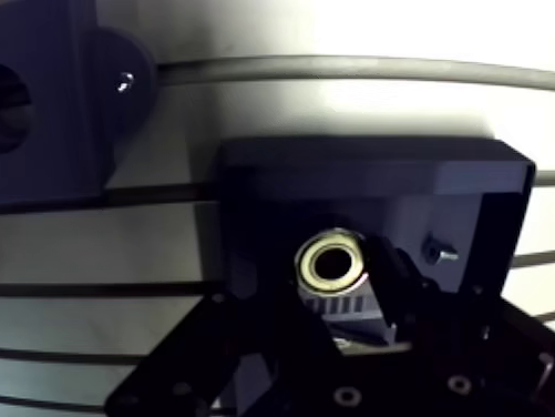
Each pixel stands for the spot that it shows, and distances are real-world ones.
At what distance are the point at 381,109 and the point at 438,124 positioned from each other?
27 millimetres

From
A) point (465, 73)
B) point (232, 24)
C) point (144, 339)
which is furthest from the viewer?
point (144, 339)

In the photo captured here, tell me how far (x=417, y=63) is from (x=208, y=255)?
12.3cm

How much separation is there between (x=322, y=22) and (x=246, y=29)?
2.9 centimetres

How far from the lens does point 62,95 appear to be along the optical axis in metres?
0.127

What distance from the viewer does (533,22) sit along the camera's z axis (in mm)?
150

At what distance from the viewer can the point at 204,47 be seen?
14.8cm

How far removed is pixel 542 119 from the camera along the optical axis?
0.563ft

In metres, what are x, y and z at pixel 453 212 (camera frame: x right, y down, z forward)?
(0.080, 0.002, 0.182)

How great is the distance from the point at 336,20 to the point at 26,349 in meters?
0.239

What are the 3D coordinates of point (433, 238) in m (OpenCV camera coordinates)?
(0.072, 0.014, 0.188)

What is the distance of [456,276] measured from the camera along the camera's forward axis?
0.654 ft

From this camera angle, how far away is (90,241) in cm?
18.1

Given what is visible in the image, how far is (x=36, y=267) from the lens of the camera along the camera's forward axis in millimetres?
185

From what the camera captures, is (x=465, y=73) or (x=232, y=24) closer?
(x=232, y=24)

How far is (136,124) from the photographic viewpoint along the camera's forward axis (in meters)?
0.150

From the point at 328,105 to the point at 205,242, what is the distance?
7.9 cm

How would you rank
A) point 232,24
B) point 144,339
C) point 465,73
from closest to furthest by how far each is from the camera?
point 232,24
point 465,73
point 144,339

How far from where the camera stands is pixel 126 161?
16.6 centimetres

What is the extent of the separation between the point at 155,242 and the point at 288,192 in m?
0.073

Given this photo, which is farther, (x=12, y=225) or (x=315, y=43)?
(x=12, y=225)

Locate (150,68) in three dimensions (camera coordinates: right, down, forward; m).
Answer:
(-0.045, -0.050, 0.142)
